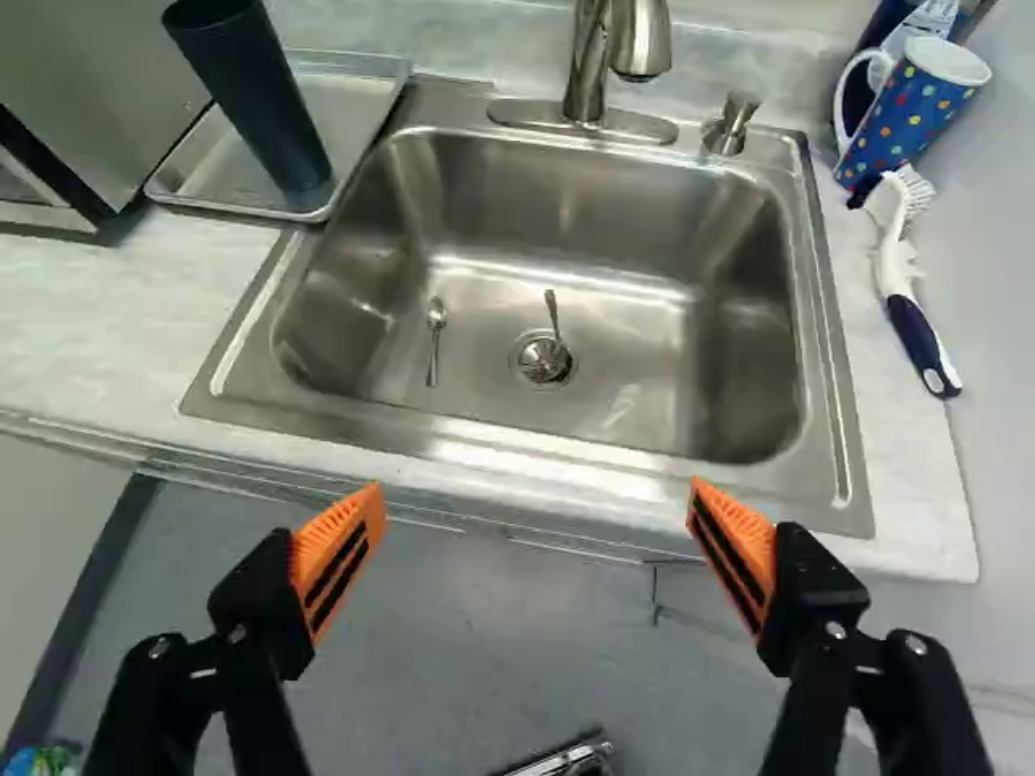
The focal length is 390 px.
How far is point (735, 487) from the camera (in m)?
0.34
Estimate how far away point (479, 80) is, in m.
0.57
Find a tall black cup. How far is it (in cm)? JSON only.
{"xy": [228, 41], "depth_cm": 32.6}
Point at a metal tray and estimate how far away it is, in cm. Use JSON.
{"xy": [350, 89], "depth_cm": 55.7}
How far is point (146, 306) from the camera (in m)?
0.40
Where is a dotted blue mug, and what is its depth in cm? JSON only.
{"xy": [940, 76], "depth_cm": 35.6}
